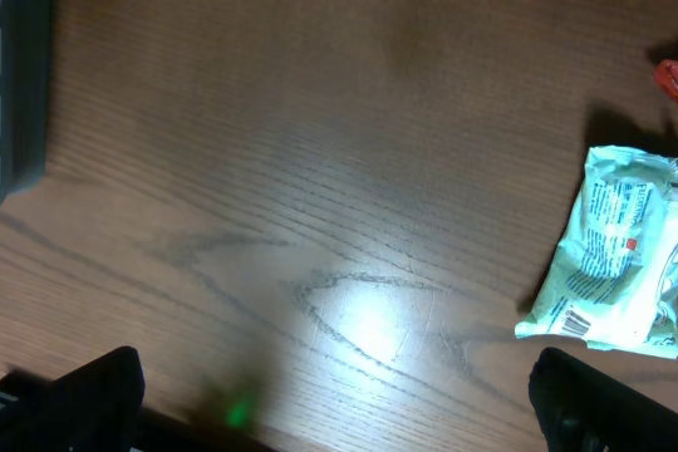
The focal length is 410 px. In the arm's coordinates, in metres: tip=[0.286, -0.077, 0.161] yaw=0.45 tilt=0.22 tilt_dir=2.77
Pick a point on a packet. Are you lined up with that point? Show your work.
Packet: pixel (649, 202)
Going straight down, the gripper lands at: (373, 201)
Offset right in the image ≈ 0.135 m
Offset up in the image ≈ 0.017 m
Image right, in the arm's axes = (cos(yaw), sin(yaw)) = (cos(0.45), sin(0.45)) = (0.900, 0.435)
Image up, in the arm's axes = (-sin(yaw), cos(yaw)) = (-0.435, 0.900)
Move = offset right * image right + offset up * image up = 0.135 * (0.900, 0.435) + 0.017 * (-0.435, 0.900) = (0.114, 0.074) m
Target = tip + move = (0.286, -0.077) + (0.114, 0.074) = (0.400, -0.003) m
Distance to move = sqrt(0.114^2 + 0.074^2) = 0.136 m
Lined up (within 0.02 m)? 0.136 >= 0.02, so no
